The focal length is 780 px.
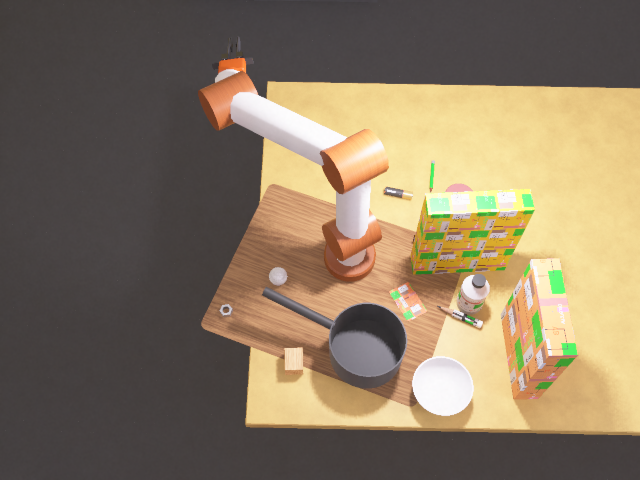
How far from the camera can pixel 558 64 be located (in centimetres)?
303.8

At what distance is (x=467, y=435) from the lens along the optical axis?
7.783ft

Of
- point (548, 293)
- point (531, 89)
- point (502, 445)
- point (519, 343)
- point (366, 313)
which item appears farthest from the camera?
point (502, 445)

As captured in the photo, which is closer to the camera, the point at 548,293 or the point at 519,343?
the point at 548,293

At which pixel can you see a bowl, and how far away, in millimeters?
(442, 385), 1727 millimeters

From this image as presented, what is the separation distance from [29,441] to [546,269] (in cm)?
165.9

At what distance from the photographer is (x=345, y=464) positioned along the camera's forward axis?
2.331 meters

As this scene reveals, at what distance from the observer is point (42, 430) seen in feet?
7.791

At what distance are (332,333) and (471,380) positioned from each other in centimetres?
32.0

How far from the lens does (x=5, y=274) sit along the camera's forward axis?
8.580ft

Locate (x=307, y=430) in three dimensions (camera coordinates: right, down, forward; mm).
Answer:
(-38, 583, 2378)

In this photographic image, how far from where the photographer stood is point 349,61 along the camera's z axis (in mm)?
3041

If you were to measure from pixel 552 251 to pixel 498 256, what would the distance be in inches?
7.11

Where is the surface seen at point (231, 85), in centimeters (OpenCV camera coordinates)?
(-18.4, -32.0, 161.2)

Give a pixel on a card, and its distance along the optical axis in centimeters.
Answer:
[408, 301], 182.3 centimeters

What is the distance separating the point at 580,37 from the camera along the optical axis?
10.176ft

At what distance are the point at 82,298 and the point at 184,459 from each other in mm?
647

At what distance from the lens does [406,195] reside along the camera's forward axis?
1936mm
